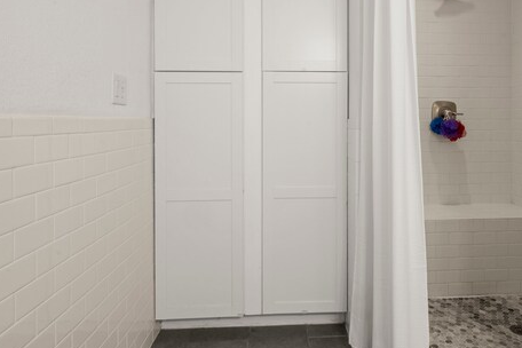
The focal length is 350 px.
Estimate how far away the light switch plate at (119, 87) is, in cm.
145.8
